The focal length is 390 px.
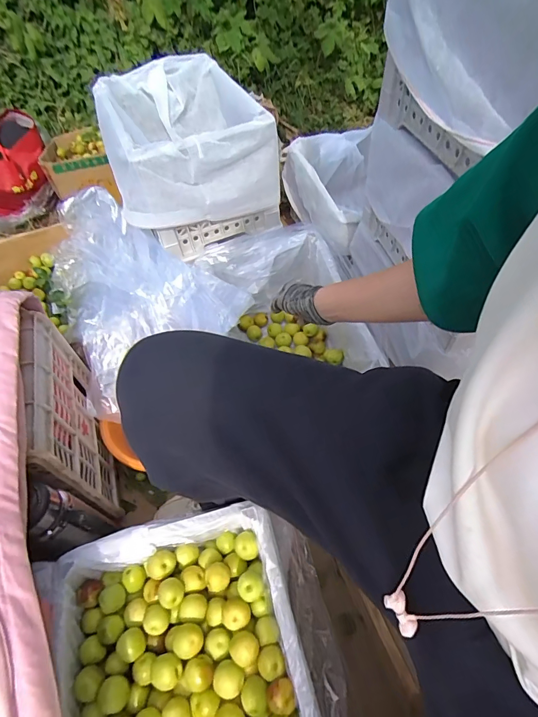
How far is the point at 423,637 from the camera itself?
297 millimetres

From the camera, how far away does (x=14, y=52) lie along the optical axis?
1.46 m

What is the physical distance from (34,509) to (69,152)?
1388 millimetres

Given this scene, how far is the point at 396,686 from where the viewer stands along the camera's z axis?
1.944ft

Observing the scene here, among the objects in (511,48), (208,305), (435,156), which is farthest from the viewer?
(208,305)

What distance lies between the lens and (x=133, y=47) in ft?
5.17

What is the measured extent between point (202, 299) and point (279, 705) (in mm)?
618

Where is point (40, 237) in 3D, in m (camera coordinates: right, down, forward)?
(-0.598, -0.317, 1.021)

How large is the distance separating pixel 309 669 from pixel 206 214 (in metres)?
0.78

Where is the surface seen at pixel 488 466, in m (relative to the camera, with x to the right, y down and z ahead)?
(0.120, 0.059, 0.213)

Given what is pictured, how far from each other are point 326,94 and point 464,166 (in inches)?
62.52

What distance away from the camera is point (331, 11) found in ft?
5.96

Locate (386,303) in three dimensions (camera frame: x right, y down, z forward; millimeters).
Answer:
(148, -70, 492)

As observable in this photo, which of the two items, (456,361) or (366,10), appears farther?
(366,10)

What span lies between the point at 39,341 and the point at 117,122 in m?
0.47

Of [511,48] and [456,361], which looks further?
[456,361]

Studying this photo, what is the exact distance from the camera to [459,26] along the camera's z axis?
478 mm

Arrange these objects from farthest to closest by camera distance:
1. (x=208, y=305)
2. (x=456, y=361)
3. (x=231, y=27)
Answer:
(x=231, y=27) → (x=208, y=305) → (x=456, y=361)

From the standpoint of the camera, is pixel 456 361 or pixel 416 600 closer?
pixel 416 600

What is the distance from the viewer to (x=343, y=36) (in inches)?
70.85

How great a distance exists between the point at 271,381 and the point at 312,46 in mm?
2035

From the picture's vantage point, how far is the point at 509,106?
446mm

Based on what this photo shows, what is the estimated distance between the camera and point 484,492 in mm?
216
